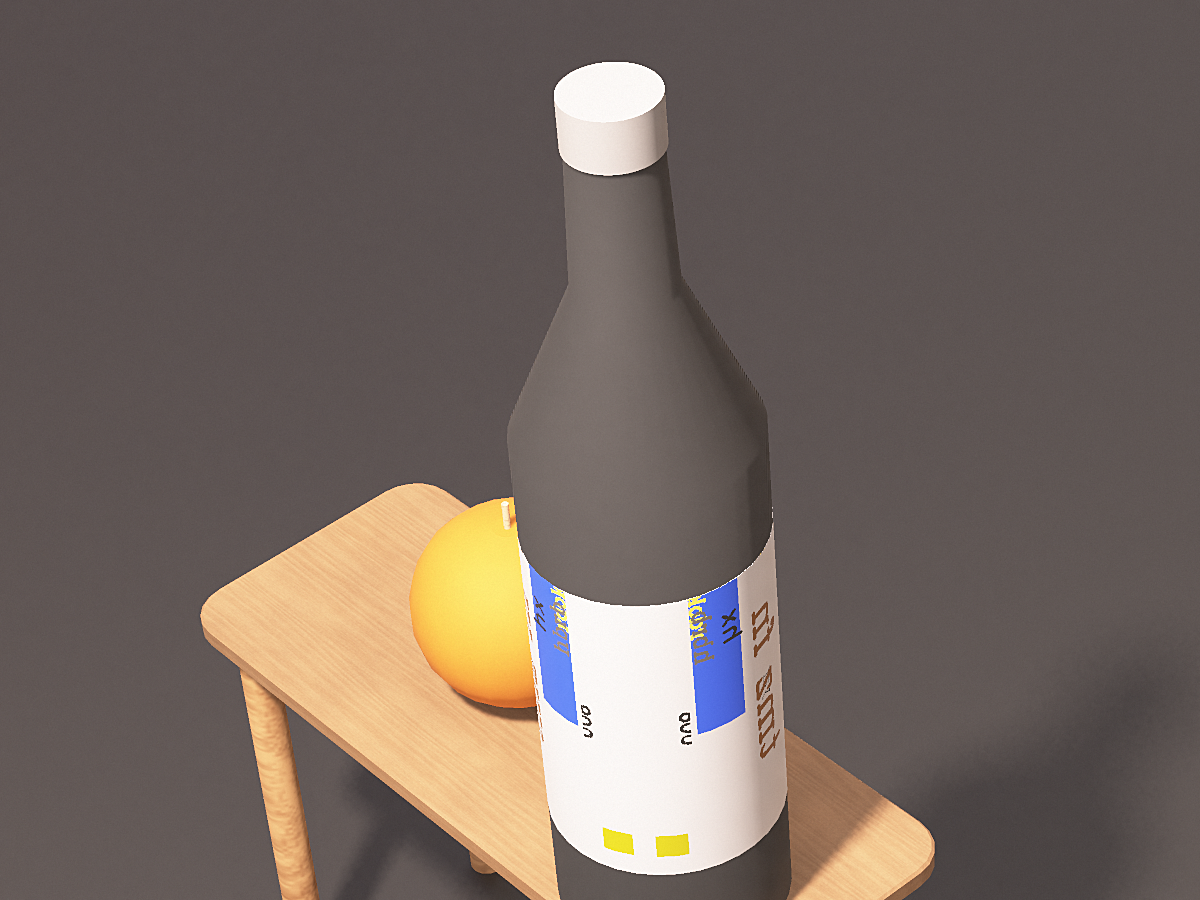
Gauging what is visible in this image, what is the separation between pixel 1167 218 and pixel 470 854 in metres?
0.537

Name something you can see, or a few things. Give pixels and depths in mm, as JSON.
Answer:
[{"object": "bottle", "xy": [647, 542], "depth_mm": 966}]

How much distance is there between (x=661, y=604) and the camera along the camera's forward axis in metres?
0.981

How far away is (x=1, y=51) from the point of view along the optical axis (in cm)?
188.7

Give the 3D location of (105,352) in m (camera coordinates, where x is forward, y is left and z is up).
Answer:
(1.659, 0.241, 0.047)

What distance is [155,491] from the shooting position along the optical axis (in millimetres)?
1571

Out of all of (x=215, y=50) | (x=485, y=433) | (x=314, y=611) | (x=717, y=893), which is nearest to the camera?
(x=717, y=893)

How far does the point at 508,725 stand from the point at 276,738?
0.113m

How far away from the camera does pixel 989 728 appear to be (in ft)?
4.618

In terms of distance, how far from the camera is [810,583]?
1.487 meters

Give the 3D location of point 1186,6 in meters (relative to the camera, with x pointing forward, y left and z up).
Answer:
(1.834, -0.316, 0.239)

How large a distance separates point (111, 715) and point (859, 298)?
43.0cm

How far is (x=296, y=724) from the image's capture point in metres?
1.440

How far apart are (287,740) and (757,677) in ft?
0.914

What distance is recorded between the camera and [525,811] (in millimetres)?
1133

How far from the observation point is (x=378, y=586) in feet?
4.029

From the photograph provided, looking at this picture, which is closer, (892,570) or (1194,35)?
(892,570)

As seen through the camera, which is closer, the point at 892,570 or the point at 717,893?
the point at 717,893
